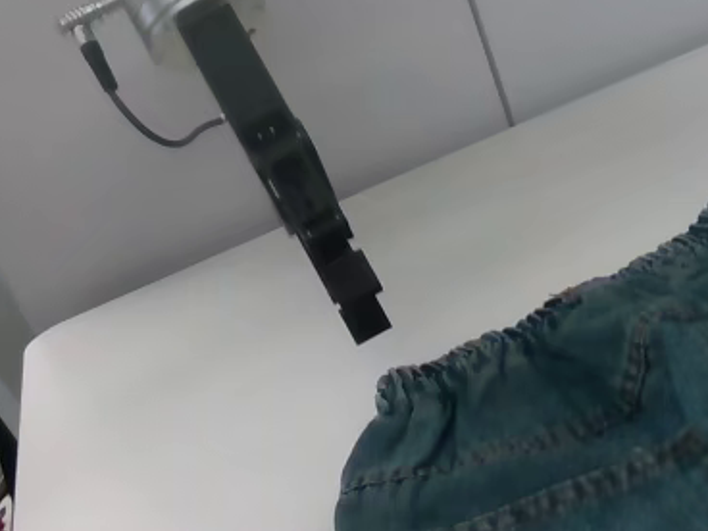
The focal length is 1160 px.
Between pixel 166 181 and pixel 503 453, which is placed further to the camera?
pixel 166 181

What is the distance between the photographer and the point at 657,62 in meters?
0.887

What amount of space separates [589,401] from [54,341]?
450 millimetres

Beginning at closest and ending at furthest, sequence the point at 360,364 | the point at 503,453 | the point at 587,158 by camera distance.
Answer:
the point at 503,453 → the point at 360,364 → the point at 587,158

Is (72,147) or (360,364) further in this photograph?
(72,147)

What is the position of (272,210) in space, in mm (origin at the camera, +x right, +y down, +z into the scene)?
(-60, -40, 863)

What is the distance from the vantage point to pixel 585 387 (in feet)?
1.613

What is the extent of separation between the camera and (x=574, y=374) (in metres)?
0.501

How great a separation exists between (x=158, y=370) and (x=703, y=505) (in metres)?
0.383

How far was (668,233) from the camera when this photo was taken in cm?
61.7

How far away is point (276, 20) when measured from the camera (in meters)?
0.807

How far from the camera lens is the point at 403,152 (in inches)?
34.12

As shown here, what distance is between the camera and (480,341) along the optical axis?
54.5 cm

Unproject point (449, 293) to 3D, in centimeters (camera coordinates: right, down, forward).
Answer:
(5.3, 1.6, 65.1)

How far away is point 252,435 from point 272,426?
1.0cm

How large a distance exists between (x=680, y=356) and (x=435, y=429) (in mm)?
108

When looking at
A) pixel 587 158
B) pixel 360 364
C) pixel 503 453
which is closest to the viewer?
pixel 503 453

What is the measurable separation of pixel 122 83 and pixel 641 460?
1.616 ft

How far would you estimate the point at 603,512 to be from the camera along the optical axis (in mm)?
422

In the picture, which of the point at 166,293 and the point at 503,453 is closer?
the point at 503,453

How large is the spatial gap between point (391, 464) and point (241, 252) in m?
0.378

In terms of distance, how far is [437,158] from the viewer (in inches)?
34.44

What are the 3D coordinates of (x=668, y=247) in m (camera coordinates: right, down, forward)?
(0.157, -0.009, 0.574)
